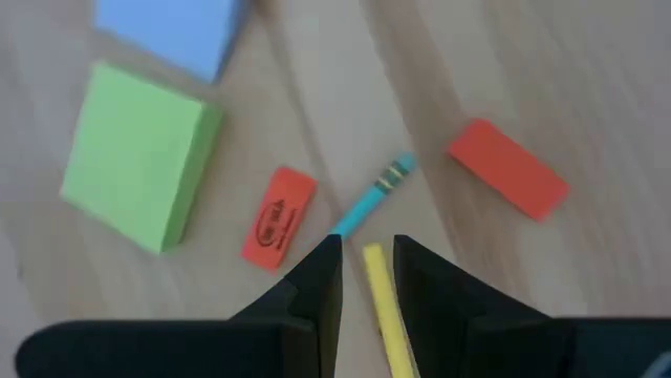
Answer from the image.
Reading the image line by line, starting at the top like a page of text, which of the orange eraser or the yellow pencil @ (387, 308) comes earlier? the orange eraser
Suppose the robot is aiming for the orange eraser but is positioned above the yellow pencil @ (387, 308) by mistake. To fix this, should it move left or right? left
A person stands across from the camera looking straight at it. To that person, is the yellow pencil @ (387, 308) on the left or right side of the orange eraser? left
